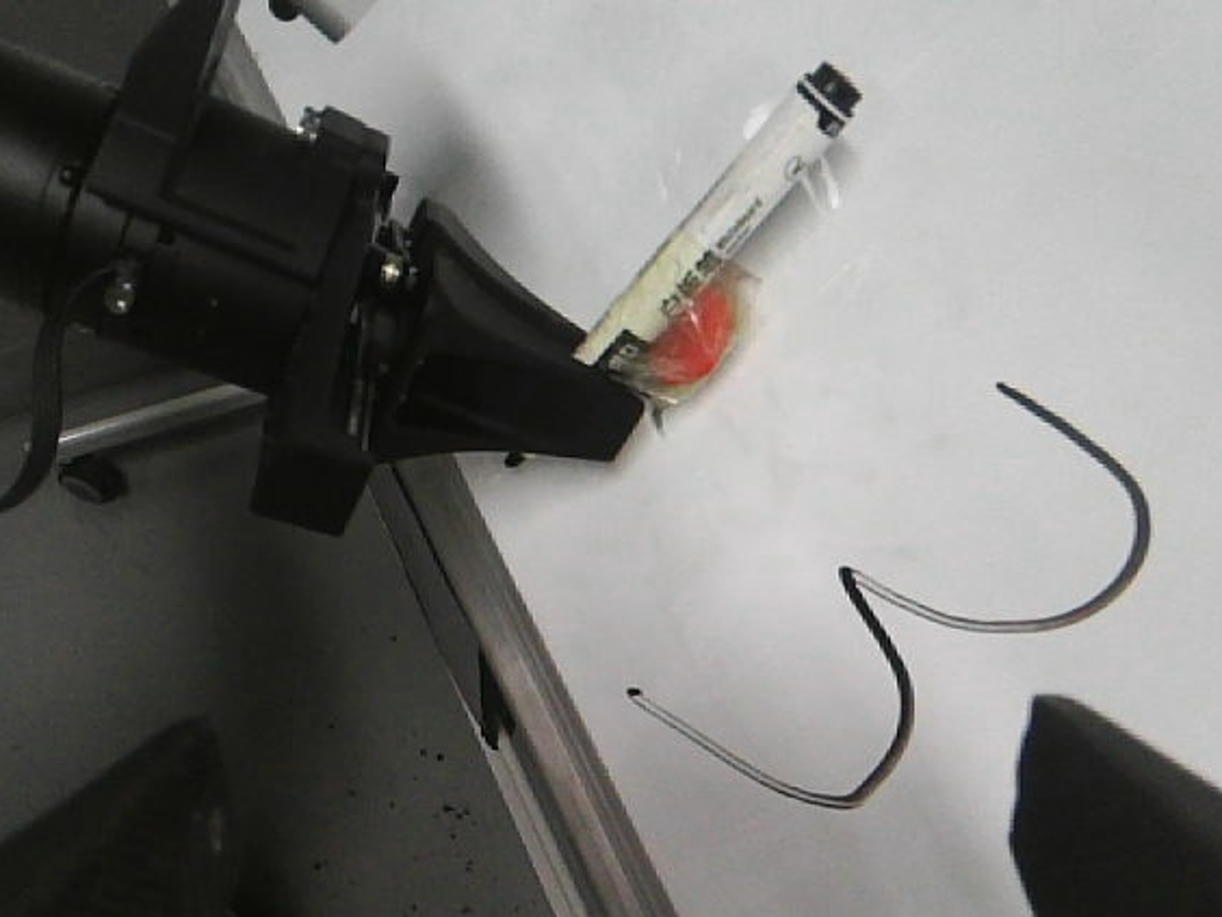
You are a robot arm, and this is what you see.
Before I go further, how long is the marker at pixel (807, 120) (centimeters)? Round it. Just the number. 10
Please tell me the depth of the marker at pixel (807, 120) as seen from the camera. Give it in centimeters. Round it. Just the number. 27
